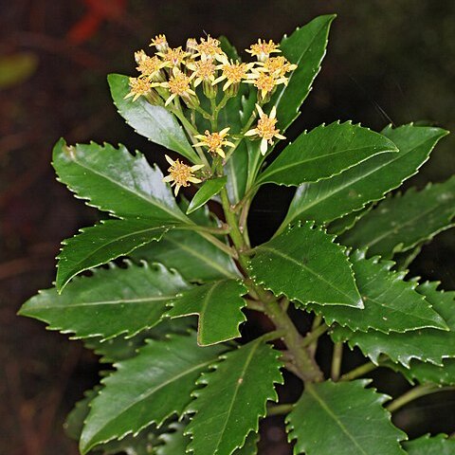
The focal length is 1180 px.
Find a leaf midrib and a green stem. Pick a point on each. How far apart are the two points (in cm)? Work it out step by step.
Leaf midrib: at (362, 177), depth ≈ 48.5 cm
Green stem: at (336, 361), depth ≈ 54.3 cm
Offset in the image plane ≈ 8.3 cm
Depth offset = 54.3 − 48.5 = 5.8 cm
Total distance = √(offset in the image plane² + depth offset²) = √(8.3² + 5.8²) = 10.1 cm
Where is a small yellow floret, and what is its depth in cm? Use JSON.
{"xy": [181, 173], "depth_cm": 44.8}
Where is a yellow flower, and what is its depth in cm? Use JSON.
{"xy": [265, 128], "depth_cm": 44.5}
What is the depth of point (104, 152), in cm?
49.2
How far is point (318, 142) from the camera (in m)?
0.45
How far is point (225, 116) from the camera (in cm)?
50.5
